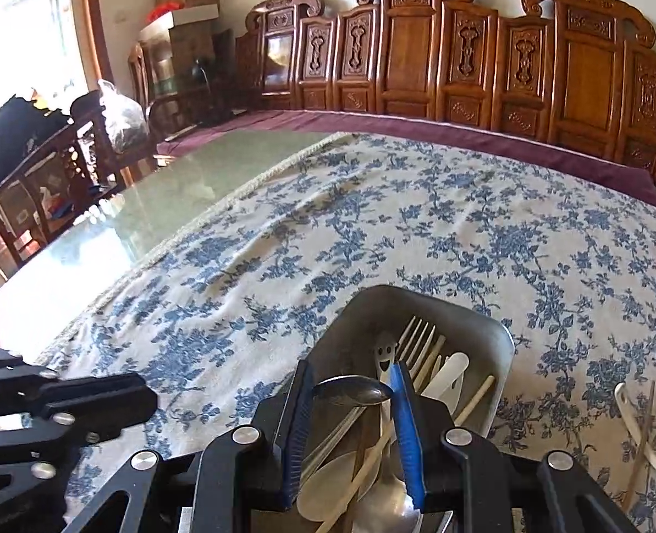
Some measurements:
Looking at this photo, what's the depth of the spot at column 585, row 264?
31.8 cm
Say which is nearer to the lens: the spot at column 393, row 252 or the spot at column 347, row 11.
the spot at column 393, row 252
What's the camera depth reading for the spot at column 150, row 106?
137.7 cm
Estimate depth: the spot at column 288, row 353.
28.1 cm
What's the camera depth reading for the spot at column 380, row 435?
20.1 cm
